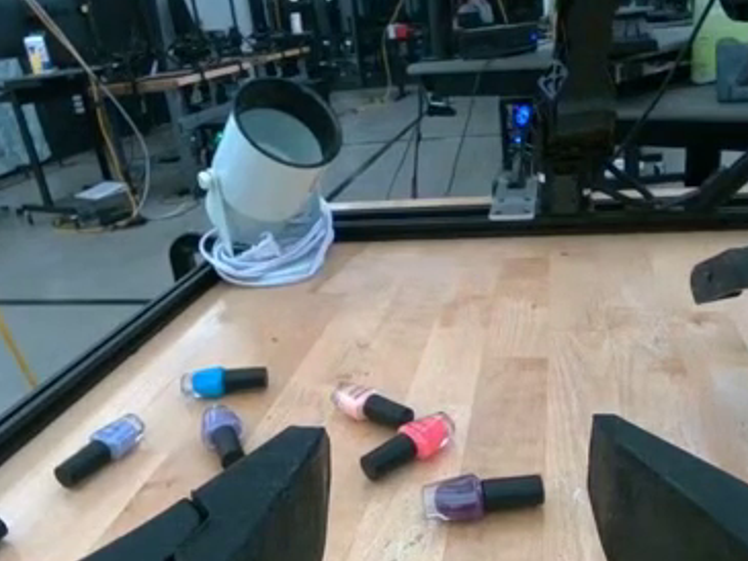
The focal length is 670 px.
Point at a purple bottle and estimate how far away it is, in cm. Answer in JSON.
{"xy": [460, 498], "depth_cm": 34.2}
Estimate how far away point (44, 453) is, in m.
0.450
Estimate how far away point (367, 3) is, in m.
4.159
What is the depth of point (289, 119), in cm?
68.3
